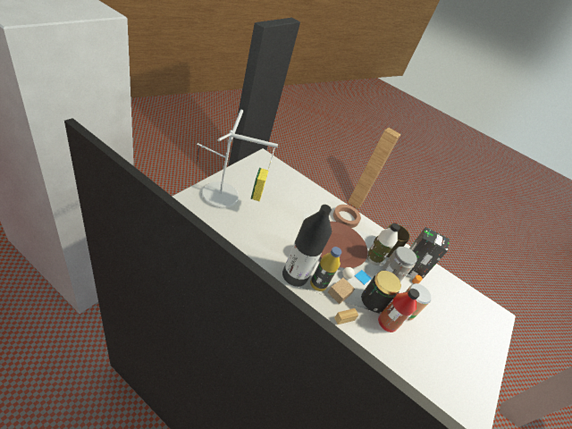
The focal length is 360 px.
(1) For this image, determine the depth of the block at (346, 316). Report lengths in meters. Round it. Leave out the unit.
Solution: 1.1
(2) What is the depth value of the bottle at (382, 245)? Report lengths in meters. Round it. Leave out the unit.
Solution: 1.2
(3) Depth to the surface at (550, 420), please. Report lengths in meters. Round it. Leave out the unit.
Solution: 2.1
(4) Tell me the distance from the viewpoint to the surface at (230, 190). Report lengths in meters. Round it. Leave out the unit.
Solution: 1.4
